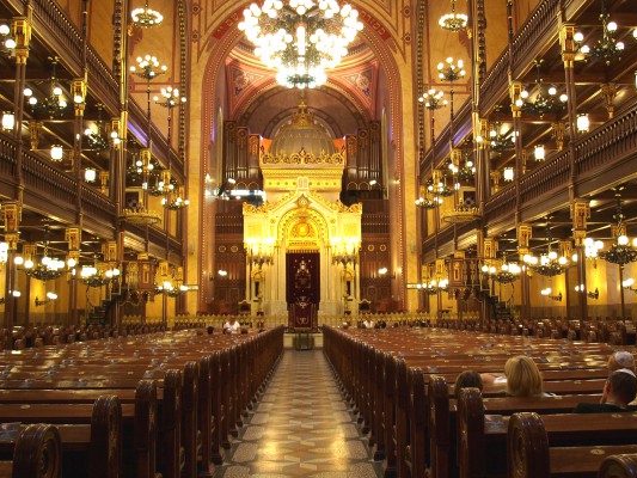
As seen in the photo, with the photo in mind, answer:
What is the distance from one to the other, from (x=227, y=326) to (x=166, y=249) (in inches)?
382

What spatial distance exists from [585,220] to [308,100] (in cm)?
3485

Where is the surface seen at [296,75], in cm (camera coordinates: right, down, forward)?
(-79, -606, 2479)

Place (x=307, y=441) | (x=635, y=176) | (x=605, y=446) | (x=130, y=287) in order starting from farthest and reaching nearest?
(x=130, y=287)
(x=635, y=176)
(x=307, y=441)
(x=605, y=446)

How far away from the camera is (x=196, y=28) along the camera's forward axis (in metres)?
36.8

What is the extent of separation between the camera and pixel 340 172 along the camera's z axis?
43077 millimetres

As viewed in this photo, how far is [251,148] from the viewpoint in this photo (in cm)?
4613

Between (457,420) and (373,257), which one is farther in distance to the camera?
(373,257)

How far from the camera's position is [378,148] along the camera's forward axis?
46.0 metres

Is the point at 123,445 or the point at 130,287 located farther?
the point at 130,287

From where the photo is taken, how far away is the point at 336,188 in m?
43.3

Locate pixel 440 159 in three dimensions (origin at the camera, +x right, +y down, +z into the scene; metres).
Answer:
(5.81, -3.79, 31.47)

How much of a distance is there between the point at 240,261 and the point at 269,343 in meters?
22.8

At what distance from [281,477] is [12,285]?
12929mm

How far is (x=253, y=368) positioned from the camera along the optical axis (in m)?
12.7

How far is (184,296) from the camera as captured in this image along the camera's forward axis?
3542 cm

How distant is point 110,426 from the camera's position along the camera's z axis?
3.35 meters

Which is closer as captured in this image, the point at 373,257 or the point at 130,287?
the point at 130,287

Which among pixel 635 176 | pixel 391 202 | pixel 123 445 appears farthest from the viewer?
pixel 391 202

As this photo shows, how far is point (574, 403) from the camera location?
4.27 m

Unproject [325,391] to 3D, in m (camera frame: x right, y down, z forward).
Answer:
(0.15, 3.21, 14.02)

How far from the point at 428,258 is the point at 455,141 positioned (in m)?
8.21

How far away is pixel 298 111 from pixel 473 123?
2260 cm
